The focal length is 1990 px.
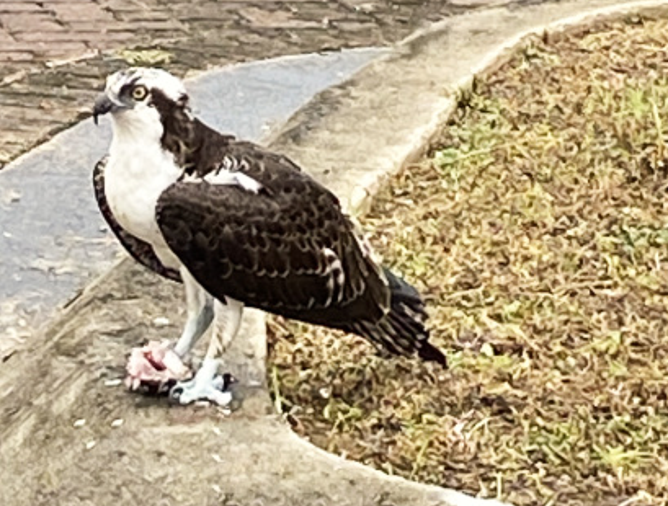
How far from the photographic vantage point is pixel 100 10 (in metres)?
7.36

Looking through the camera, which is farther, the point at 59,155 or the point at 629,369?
the point at 59,155

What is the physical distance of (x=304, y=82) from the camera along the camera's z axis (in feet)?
20.9

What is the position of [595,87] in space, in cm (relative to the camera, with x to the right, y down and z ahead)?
(70, -45, 536)

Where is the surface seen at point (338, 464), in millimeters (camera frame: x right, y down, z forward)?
(8, 342, 3227)

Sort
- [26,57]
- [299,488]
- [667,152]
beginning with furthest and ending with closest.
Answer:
1. [26,57]
2. [667,152]
3. [299,488]

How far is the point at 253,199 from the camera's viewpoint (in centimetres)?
336

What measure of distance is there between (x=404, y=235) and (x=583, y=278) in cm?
45

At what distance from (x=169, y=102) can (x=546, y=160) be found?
5.80 feet

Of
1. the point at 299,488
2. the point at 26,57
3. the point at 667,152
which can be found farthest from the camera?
the point at 26,57

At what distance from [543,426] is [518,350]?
1.08 feet

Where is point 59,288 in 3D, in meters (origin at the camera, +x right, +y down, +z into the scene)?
(-0.66, 0.09, 4.80)

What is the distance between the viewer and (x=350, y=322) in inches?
138

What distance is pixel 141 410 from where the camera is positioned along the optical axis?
3.49 meters

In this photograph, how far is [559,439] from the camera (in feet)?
11.4

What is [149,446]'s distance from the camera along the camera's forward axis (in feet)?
11.1

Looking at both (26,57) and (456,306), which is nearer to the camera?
(456,306)

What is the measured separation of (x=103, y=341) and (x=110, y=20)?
3.61m

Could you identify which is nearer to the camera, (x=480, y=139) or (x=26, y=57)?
(x=480, y=139)

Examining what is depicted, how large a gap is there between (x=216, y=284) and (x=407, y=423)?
48 centimetres

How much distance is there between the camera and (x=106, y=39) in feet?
23.0

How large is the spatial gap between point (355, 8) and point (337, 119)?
2.52 metres

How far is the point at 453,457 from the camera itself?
342 cm
